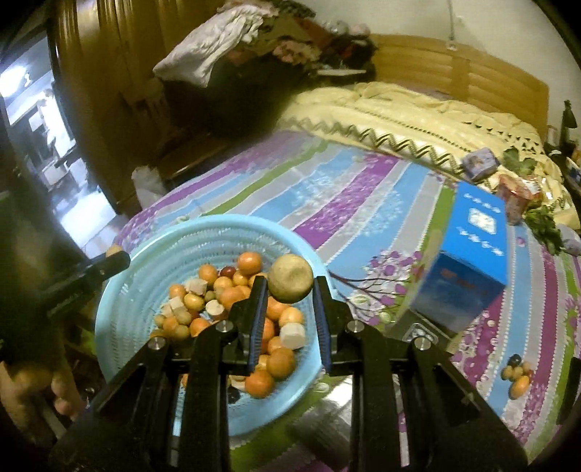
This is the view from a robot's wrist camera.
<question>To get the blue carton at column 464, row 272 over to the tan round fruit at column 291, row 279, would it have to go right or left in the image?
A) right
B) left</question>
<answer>B</answer>
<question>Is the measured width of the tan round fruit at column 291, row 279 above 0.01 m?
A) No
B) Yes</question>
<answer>B</answer>
